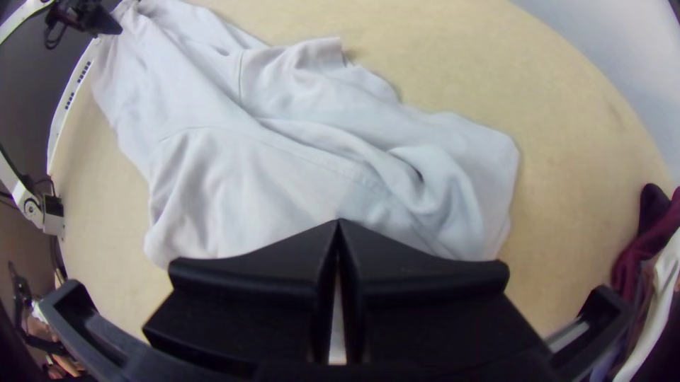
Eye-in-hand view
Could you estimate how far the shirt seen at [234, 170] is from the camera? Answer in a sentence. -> The picture puts the shirt seen at [234, 170] at a depth of 5.1 in.
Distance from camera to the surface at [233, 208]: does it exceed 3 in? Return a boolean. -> true
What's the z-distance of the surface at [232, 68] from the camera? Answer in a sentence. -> The camera's distance to the surface at [232, 68] comes out to 6.1 in.
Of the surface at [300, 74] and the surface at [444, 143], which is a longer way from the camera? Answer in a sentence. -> Between the surface at [300, 74] and the surface at [444, 143], the one lying at greater depth is the surface at [300, 74].
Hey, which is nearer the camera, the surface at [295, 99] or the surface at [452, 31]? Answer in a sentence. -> Between the surface at [452, 31] and the surface at [295, 99], the nearer to the camera turns out to be the surface at [295, 99].
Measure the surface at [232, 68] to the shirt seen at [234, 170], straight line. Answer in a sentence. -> The shirt seen at [234, 170] lies at a distance from the surface at [232, 68] of about 3.2 in.
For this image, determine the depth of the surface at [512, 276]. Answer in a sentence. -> The range from the camera to the surface at [512, 276] is 4.5 in.
